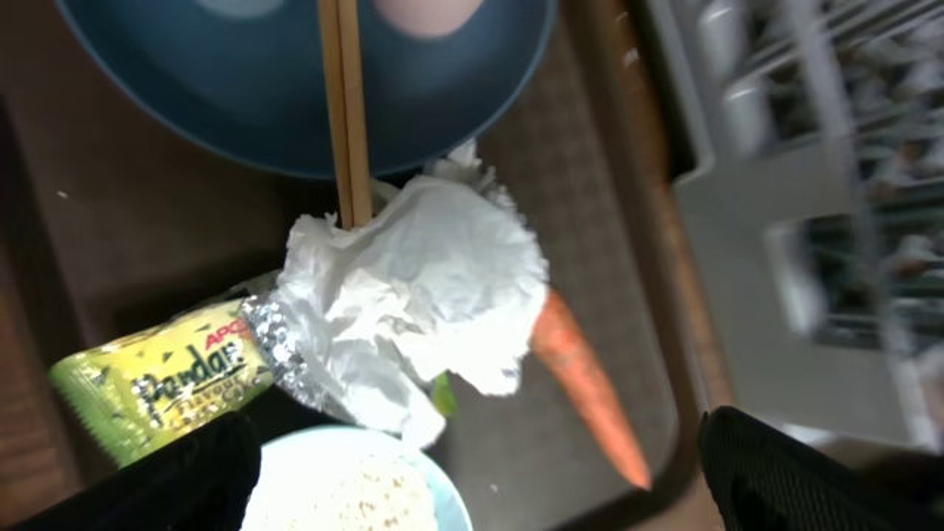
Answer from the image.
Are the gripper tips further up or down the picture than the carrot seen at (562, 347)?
down
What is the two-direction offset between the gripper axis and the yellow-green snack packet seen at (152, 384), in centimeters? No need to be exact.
13 cm to the left, 5 cm down
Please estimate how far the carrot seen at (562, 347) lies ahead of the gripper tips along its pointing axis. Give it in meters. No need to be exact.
0.12 m
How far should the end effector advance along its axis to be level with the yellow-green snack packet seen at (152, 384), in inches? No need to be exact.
3 in
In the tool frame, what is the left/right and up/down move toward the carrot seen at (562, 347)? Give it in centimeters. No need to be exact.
4 cm to the right, 7 cm down
